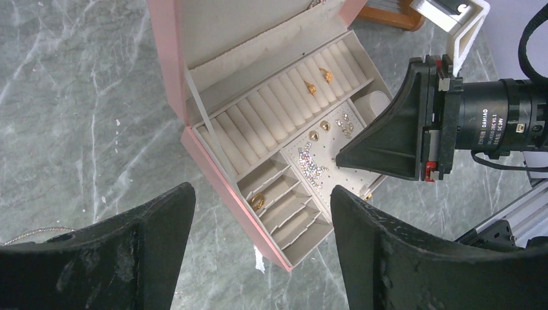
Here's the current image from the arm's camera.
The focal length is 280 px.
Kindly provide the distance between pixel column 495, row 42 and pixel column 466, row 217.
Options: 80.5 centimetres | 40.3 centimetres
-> 40.3 centimetres
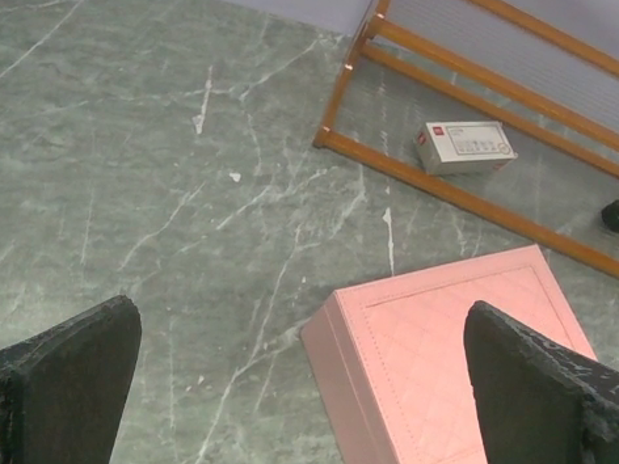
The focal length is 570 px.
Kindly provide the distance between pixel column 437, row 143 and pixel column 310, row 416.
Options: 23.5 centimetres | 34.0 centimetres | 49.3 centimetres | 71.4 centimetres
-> 34.0 centimetres
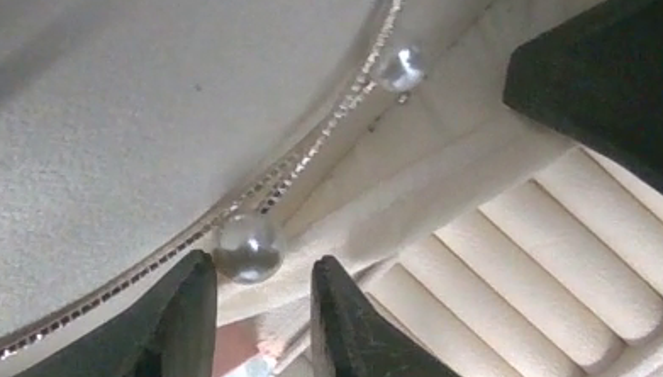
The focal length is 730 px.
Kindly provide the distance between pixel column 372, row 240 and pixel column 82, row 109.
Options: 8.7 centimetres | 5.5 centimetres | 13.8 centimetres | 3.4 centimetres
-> 8.7 centimetres
